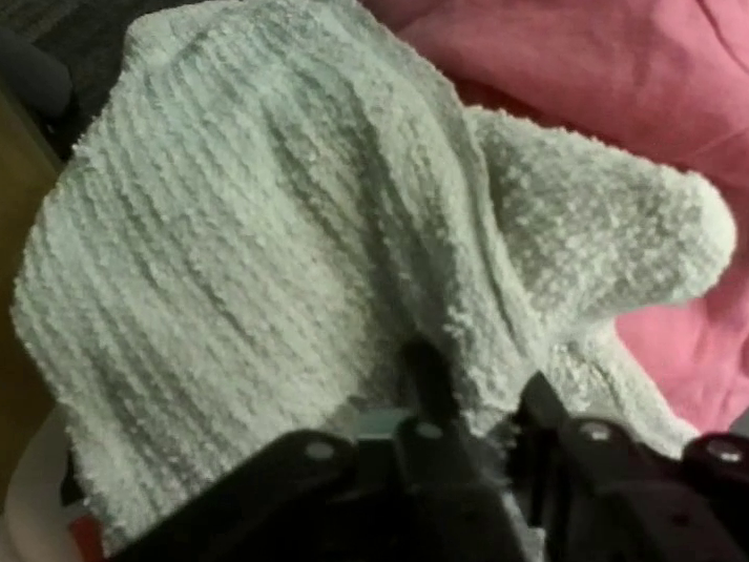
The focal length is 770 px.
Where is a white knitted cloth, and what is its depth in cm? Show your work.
Pixel: (305, 214)
Edges: (16, 300), (706, 182)
Span in the image = √((706 − 16)² + (300 − 182)²) = 700 px
Actual span ≈ 14.5 cm
Depth = focal length × actual span ÷ span in the image = 770 × 14.5 ÷ 700 = 15.9 cm
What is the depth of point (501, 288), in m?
0.146
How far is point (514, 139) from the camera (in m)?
0.155
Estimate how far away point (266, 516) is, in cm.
10.4
